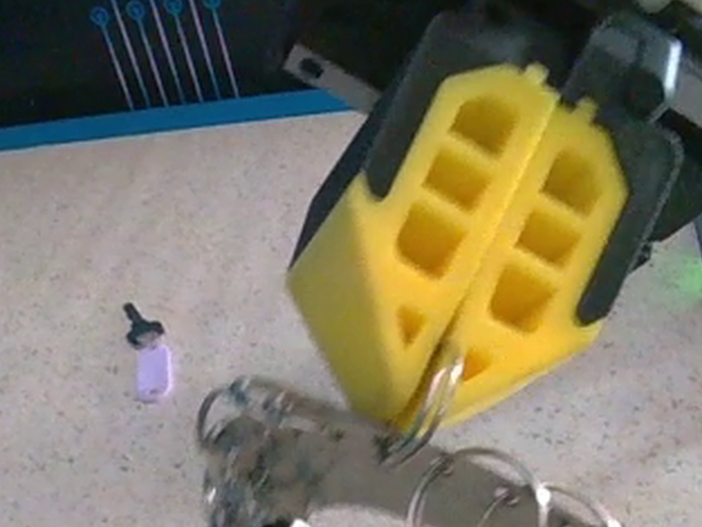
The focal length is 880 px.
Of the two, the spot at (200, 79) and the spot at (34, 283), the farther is the spot at (200, 79).
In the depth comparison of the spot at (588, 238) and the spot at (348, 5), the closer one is the spot at (588, 238).
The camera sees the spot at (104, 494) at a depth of 461 millimetres.
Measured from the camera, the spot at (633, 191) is 160 millimetres away.
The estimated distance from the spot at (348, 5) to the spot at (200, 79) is 680 millimetres.
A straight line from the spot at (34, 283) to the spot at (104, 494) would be 233 millimetres long.
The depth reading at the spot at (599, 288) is 154 millimetres.
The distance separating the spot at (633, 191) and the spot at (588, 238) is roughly 13 millimetres.
